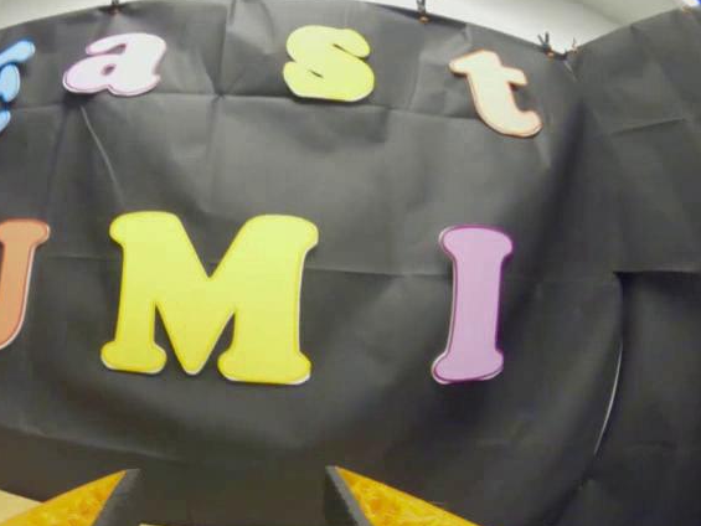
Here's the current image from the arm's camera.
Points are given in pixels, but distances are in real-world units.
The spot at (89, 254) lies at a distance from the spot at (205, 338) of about 10.4 inches.
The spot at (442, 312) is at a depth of 26.3 inches.
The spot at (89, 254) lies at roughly 22.6 inches from the camera.
